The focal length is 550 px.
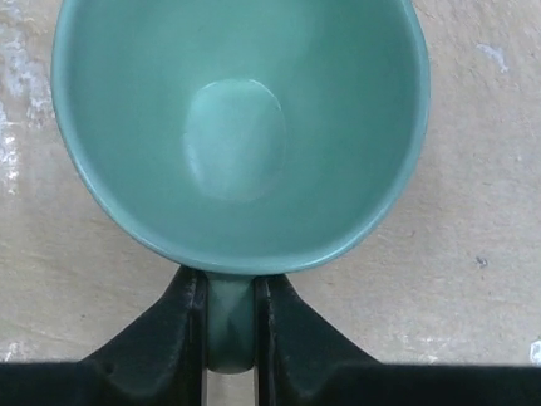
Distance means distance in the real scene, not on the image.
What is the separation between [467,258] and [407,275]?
22 mm

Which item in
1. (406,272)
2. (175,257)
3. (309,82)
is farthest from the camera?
(406,272)

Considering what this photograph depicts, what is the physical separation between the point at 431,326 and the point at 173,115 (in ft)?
0.35

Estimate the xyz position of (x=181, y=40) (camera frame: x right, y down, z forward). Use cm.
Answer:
(-2.6, -4.7, 15.7)

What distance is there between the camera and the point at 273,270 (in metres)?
0.12

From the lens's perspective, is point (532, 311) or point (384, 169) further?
point (532, 311)

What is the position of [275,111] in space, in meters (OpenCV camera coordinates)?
(0.001, -0.029, 0.173)

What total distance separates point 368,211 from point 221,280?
0.118ft

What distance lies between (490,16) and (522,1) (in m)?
0.01

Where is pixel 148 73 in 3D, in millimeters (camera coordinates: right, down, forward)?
(-34, -36, 152)

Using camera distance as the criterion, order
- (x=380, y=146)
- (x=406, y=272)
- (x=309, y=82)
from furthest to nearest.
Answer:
(x=406, y=272) → (x=309, y=82) → (x=380, y=146)

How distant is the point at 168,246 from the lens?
11.4cm

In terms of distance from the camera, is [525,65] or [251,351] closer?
[251,351]

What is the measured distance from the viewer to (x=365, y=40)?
14.2 centimetres

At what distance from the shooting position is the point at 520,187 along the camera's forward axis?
192 mm

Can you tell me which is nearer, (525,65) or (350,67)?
(350,67)

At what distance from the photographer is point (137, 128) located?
0.486ft

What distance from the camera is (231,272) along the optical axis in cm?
11.4

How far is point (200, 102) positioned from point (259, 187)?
33mm

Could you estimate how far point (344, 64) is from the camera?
150 mm

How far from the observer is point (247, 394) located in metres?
0.17

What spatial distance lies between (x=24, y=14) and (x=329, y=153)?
117mm

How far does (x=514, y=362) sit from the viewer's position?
18.3cm
